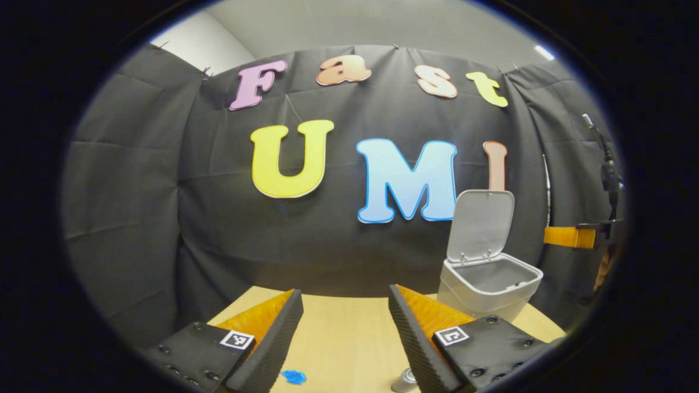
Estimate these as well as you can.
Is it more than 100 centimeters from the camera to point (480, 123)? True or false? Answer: false
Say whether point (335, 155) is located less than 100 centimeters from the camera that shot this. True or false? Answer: true
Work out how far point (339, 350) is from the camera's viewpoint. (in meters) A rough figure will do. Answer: 0.36 meters
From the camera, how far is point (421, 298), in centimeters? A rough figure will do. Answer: 11 centimeters
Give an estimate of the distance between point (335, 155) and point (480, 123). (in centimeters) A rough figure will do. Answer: 63 centimeters
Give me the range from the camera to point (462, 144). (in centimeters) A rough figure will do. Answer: 60 centimeters
